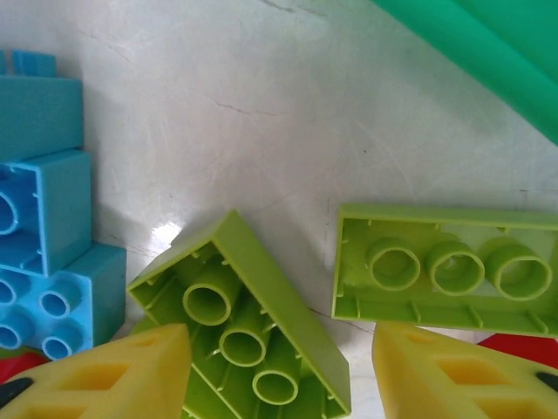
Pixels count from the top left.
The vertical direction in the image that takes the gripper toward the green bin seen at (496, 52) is up.
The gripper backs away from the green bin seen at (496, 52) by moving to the left.
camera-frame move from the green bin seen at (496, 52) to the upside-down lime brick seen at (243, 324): 4.4 centimeters left, 5.5 centimeters down and 3.5 centimeters forward
